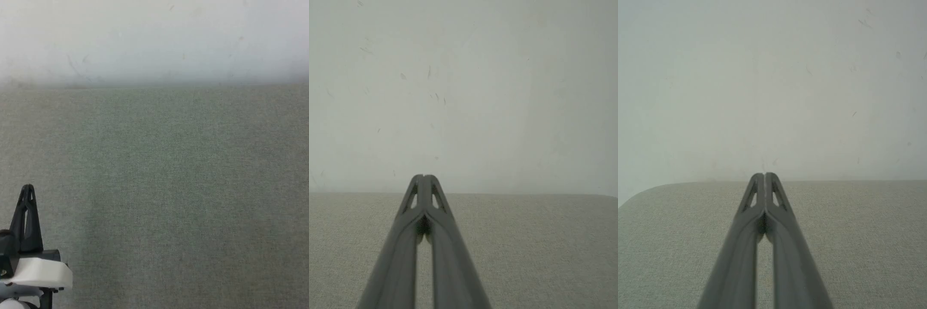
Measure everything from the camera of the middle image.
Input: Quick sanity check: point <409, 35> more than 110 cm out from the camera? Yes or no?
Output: no
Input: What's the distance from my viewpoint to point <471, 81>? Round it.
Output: 51 cm
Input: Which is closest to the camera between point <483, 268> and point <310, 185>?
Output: point <483, 268>
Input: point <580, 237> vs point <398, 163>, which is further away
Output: point <398, 163>
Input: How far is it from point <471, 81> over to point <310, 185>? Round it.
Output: 57 cm
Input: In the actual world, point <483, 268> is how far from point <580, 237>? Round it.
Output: 17 cm
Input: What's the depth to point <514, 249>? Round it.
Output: 31 cm
